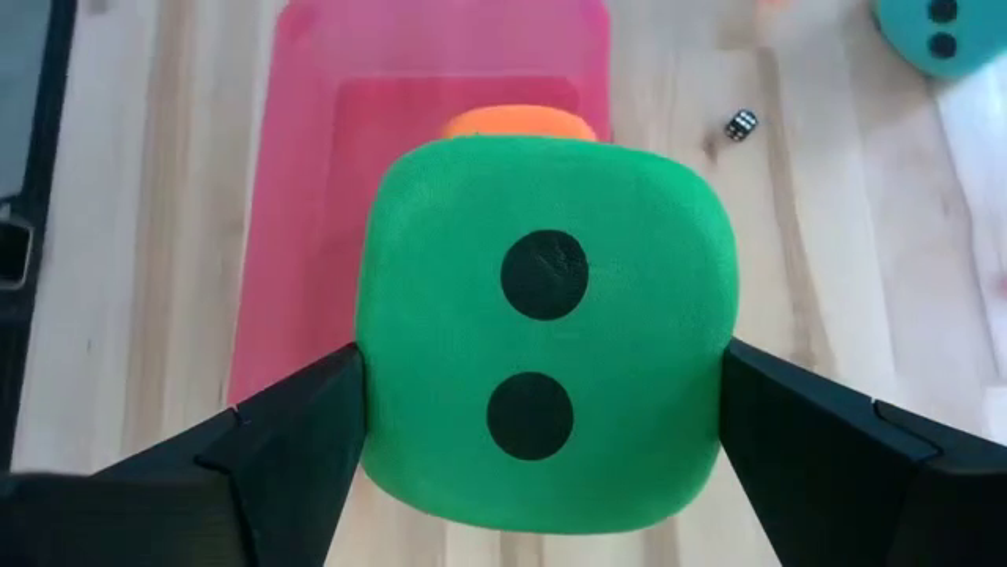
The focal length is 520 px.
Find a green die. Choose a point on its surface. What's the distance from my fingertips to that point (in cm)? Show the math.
Where the fingertips would meet: pixel (549, 368), depth ≈ 10.9 cm
Green die: pixel (546, 309), depth ≈ 9.9 cm
Forward = object depth - fingertip depth = 9.9 - 10.9 = -1.0 cm
Right of the fingertips ≈ -0.2 cm
Down from the fingertips ≈ -1.3 cm
Distance = √(forward² + right² + down²) = √((-1.0)² + (-0.2)² + (-1.3)²) = 1.7 cm
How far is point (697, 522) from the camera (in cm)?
28.7
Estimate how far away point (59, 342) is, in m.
0.330
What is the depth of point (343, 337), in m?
0.318
